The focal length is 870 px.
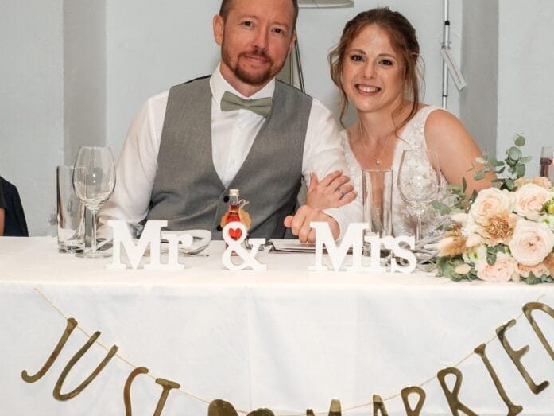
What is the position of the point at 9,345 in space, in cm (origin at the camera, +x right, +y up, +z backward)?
(-48, -24, -156)

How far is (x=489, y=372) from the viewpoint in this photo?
149 centimetres

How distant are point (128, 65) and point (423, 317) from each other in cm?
260

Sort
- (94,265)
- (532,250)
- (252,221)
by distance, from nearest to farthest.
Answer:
1. (532,250)
2. (94,265)
3. (252,221)

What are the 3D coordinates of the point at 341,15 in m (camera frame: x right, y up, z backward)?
(0.28, 0.83, -3.75)

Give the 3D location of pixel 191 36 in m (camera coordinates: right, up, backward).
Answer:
(-0.37, 0.74, -3.78)

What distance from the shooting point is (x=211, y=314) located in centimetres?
152

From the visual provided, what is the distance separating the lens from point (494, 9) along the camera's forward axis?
326cm

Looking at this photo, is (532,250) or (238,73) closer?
(532,250)

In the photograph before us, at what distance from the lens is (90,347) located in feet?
5.07

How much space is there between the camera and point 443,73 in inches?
148

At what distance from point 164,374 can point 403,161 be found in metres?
0.60

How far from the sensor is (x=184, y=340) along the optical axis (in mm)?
1530

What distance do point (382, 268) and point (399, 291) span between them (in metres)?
0.13

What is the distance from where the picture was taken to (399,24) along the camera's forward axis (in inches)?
106

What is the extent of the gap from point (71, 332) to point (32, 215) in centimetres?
186

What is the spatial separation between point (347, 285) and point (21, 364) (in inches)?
23.5

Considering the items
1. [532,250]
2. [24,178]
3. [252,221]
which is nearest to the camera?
[532,250]

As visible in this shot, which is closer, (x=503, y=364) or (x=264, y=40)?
(x=503, y=364)

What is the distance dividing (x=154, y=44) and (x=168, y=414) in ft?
8.27

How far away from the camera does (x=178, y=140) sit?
8.41ft

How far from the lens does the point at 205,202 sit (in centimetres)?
256

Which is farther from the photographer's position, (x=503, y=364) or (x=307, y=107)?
(x=307, y=107)
